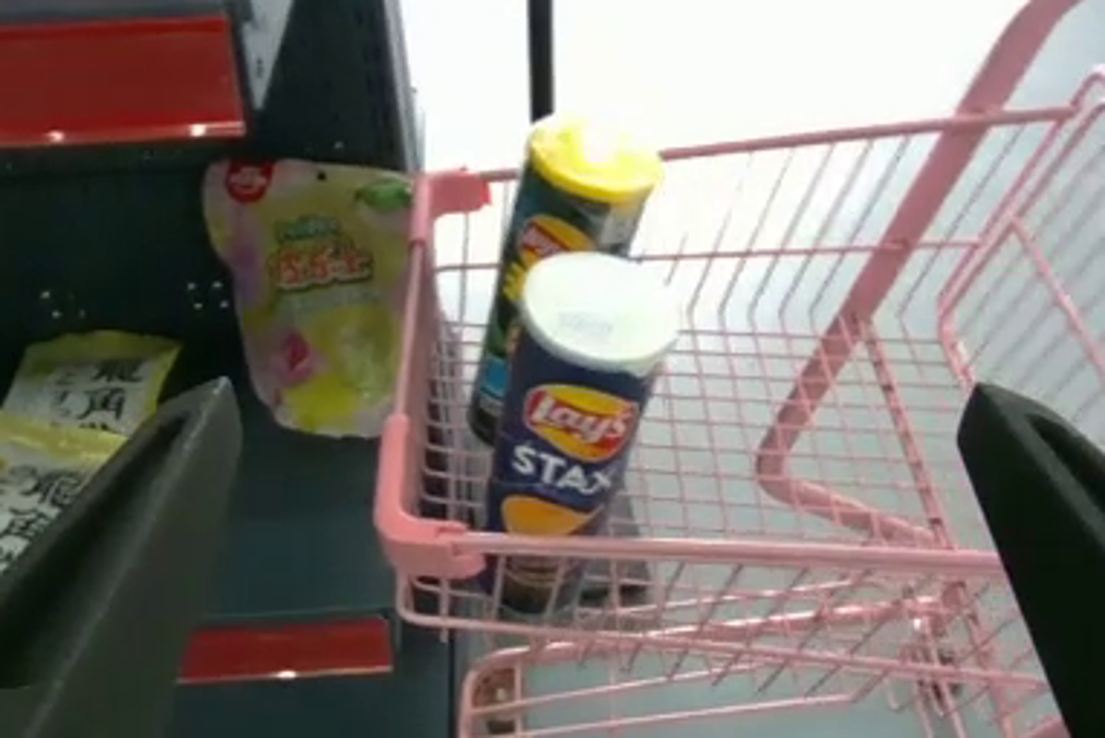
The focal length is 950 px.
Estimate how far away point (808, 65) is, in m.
2.313
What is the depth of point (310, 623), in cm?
64.8
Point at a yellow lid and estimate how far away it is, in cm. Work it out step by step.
Location: (588, 157)
Opposite edges: (530, 136), (652, 187)
Size in pixels = sqrt((652 - 530)^2 + (187 - 136)^2) = 132 px
Real size: about 6.7 cm
Depth = focal length * real size / size in pixels = 950 * 6.7 / 132 = 48.2 cm
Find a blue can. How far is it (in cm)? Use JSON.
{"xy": [600, 319], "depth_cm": 39.0}
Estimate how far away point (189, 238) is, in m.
0.753
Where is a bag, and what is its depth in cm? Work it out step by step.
Location: (305, 218)
Opposite edges: (295, 427), (309, 162)
Size in pixels = sqrt((309 - 295)^2 + (427 - 162)^2) = 265 px
Real size: about 19.9 cm
Depth = focal length * real size / size in pixels = 950 * 19.9 / 265 = 71.3 cm
